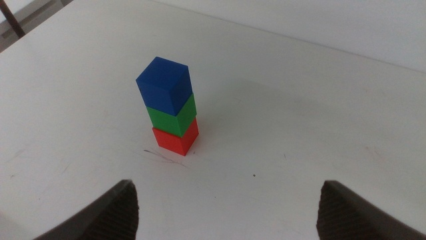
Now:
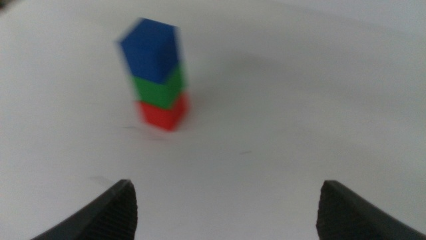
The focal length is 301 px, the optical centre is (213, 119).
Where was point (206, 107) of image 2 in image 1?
[215, 130]
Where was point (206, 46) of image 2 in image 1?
[213, 70]
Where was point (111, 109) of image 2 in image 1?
[128, 133]
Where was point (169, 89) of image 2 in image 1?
[181, 118]
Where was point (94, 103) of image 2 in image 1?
[113, 128]
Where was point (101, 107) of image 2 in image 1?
[119, 132]
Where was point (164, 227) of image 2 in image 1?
out of view
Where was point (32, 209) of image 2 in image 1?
hidden
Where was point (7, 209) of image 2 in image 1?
hidden
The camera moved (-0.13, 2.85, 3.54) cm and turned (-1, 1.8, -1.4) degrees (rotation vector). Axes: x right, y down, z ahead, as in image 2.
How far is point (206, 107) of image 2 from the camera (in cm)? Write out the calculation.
Match in image 1: (215, 130)
Lens distortion: small
Corrected for the turn = (215, 130) rotated by (1, -1.8, 1.4) degrees = (205, 125)
Disparity in y = 125 - 107 = 18 px
Pixels from centre = 125 - 119 = 6 px
Depth = (focal length · move down - pixels from centre · move ahead) / disparity = (301 · 2.85 - 6 · 3.54) / 18 = (857.85 - 21.24) / 18 = 836.61 / 18 = 46.5 cm
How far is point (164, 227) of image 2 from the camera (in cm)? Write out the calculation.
Match in image 1: out of view, so can't triangulate
Depth by eye ≈ 35.6 cm
